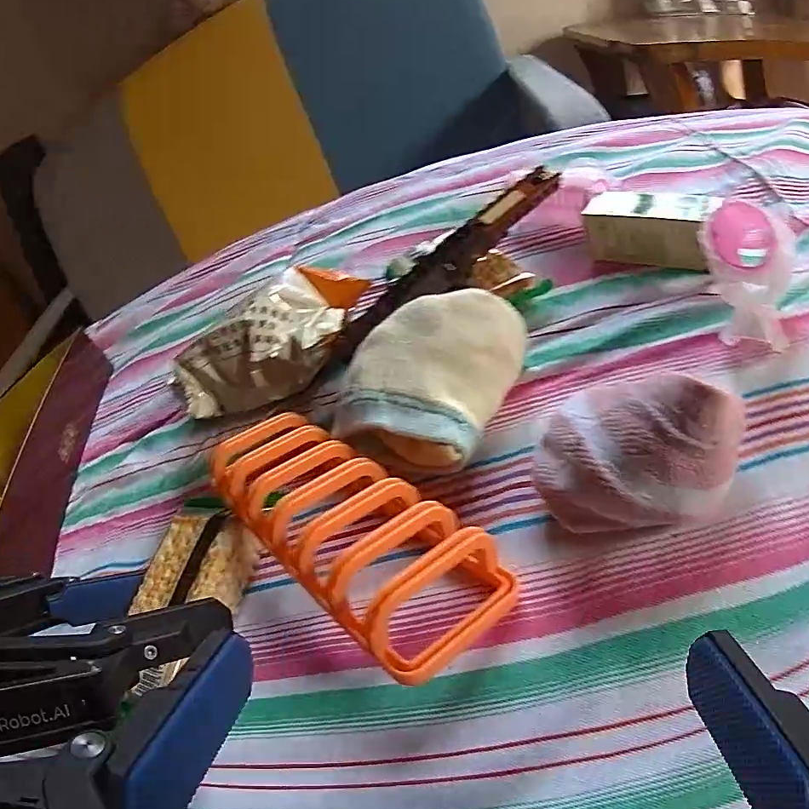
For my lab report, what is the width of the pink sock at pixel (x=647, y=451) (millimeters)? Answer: It's about 40 millimeters across.
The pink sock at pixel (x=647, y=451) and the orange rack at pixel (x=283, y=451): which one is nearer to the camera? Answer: The pink sock, I think.
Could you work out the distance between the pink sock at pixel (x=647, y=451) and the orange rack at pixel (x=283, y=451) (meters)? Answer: Somewhere around 0.134 meters.
